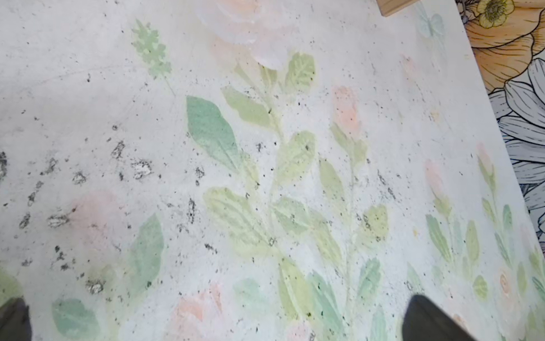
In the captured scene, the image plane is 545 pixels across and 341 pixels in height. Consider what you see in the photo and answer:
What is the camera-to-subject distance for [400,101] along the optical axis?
44.1cm

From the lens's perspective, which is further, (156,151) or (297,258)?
(297,258)

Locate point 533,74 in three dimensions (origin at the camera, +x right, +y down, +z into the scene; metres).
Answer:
(0.441, -0.160, 0.699)

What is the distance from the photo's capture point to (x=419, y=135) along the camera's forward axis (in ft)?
1.492

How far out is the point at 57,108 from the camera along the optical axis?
0.552ft

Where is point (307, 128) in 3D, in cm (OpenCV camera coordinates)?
(2.6, -3.3, 30.7)

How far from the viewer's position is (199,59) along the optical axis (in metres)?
0.238

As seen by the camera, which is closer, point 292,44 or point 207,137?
point 207,137

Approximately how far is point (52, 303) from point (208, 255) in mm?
83

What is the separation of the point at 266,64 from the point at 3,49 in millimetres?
179

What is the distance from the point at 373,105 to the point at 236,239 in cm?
22.3

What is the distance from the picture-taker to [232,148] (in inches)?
9.65

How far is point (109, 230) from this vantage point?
0.587ft

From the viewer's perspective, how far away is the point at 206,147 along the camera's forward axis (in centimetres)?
23.0

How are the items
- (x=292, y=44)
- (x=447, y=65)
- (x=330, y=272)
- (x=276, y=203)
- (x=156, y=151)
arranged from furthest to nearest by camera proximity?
1. (x=447, y=65)
2. (x=292, y=44)
3. (x=330, y=272)
4. (x=276, y=203)
5. (x=156, y=151)

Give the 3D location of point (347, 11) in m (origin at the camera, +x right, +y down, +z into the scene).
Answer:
(0.079, -0.160, 0.401)

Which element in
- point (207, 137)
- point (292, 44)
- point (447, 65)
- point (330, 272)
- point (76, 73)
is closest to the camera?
point (76, 73)

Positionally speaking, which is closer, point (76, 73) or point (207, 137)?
point (76, 73)

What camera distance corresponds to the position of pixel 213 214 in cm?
22.6

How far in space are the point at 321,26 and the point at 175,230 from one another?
0.241 metres

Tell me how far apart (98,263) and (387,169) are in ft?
0.935

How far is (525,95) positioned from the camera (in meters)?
0.712

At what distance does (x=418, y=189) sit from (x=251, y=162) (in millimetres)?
232
